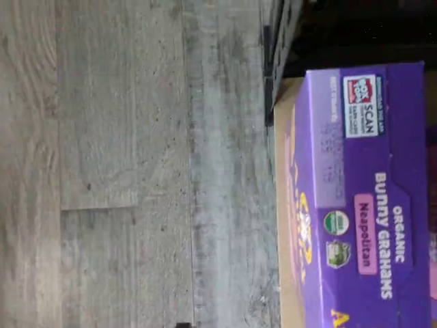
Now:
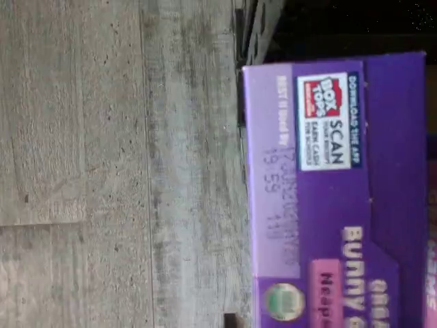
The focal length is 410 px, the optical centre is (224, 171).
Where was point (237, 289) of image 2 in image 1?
[264, 265]
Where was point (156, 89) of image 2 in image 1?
[196, 94]
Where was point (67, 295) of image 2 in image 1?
[122, 267]
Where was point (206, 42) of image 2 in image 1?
[238, 53]
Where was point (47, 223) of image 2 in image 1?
[106, 207]
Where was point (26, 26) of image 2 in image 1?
[89, 44]
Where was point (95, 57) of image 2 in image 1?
[145, 69]
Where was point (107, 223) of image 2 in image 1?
[155, 207]
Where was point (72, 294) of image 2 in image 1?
[125, 267]
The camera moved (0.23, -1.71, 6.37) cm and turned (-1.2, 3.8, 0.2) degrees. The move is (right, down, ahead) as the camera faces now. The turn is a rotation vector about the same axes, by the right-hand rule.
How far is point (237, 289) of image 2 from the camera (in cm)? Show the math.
In image 1: (264, 265)
Lens distortion: small
Corrected for the turn = (264, 265) rotated by (1.2, -3.8, -0.2) degrees = (237, 256)
Parallax in y = 256 - 289 = -33 px
Pixels from centre = 256 - 171 = 85 px
Depth = (focal length * move down - pixels from centre * move ahead) / parallax = (410 * (-1.71) - 85 * 6.37) / (-33) = (-701.1 - 541.45) / (-33) = -1242.55 / (-33) = 37.7 cm
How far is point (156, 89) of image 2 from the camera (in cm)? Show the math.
In image 1: (196, 94)
Lens distortion: small
Corrected for the turn = (196, 94) rotated by (1.2, -3.8, -0.2) degrees = (168, 85)
Parallax in x = 168 - 156 = 12 px
Pixels from centre = 168 - 224 = -56 px
Depth = (focal length * move right - pixels from centre * move ahead) / parallax = (410 * 0.23 - (-56) * 6.37) / 12 = (94.3 - (-356.72)) / 12 = 451.02 / 12 = 37.6 cm
